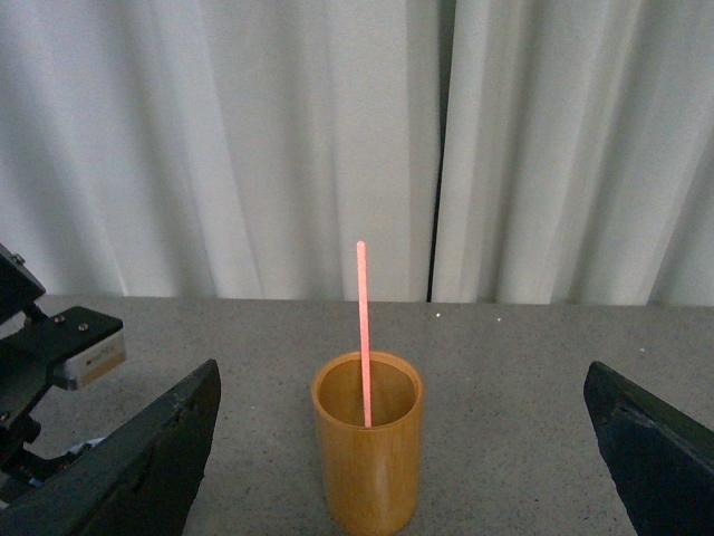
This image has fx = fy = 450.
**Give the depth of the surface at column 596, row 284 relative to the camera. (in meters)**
0.649

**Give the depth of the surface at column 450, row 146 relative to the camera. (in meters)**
0.528

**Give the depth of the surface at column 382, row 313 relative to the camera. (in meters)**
0.617

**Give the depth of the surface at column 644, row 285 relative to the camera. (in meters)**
0.614

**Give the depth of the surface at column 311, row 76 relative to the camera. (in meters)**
0.517

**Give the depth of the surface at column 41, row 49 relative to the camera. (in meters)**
0.505

